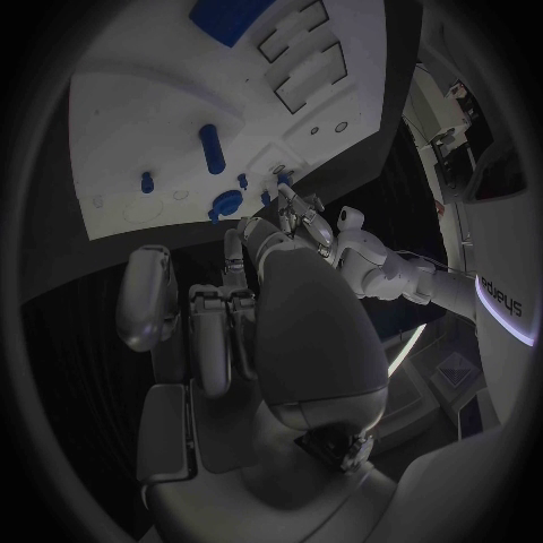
(1) Depth to the point at (208, 117), please. (in cm)
Solution: The camera is separated from the point at (208, 117) by 10.3 cm.
(2) The point located at (226, 204) is how far from the point at (198, 227), in cm?
Solution: The distance separating the point at (198, 227) and the point located at (226, 204) is roughly 12.3 cm.
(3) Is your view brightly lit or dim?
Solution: It's fairly dim.
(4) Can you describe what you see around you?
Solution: A grey robotic hand fills much of the foreground, with a pale board holding several blue parts beyond it. A white robot arm and part of a robot's body are on the right. The edges of the round, wide-angle view are dark.
(5) Along the viewing direction, how far away is the point at (264, 131), in cm?
Solution: Judging by eye, the point at (264, 131) is 16.2 cm from the camera.
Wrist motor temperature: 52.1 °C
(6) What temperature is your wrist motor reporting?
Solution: 52.1 °C
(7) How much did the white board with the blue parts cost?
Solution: I can't tell from the photo.
(8) Looking from the camera, how much further away is the point located at (226, 204) than the peg located at (213, 148), in cm?
Solution: Compared with the peg located at (213, 148), the point located at (226, 204) is farther from the lens by 16.0 cm.
